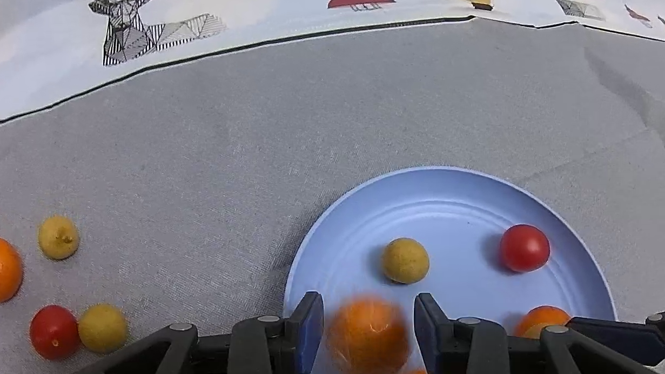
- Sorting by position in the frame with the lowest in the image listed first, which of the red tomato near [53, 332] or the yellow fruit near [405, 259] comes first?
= the red tomato
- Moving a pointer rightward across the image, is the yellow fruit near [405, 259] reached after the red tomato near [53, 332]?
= yes
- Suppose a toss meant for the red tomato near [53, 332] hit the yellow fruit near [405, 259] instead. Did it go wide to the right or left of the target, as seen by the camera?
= right
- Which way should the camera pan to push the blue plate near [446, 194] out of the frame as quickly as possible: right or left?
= left
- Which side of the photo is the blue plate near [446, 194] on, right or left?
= right
